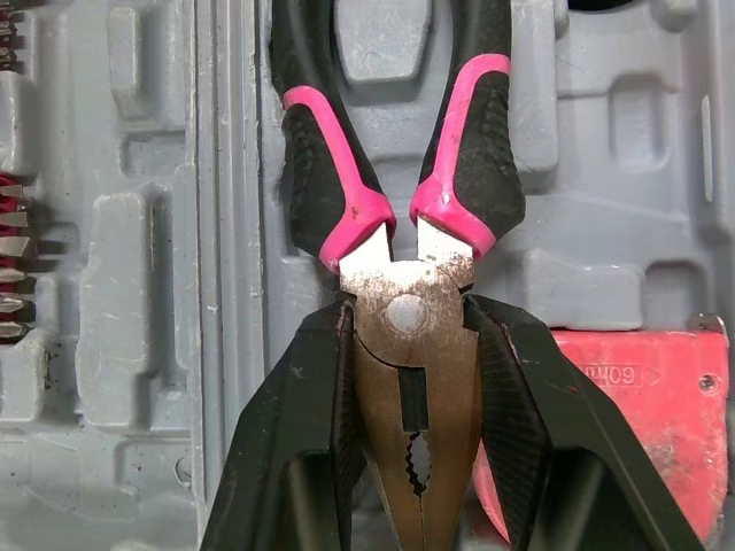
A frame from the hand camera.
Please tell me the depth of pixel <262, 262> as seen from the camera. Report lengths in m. 0.115
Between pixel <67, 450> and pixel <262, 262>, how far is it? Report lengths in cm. 8.3
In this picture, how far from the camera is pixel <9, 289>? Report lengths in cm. 12.6
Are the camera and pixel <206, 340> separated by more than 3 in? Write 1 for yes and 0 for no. 1
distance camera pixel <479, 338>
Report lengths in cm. 8.5
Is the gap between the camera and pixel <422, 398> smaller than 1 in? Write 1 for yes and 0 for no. 0
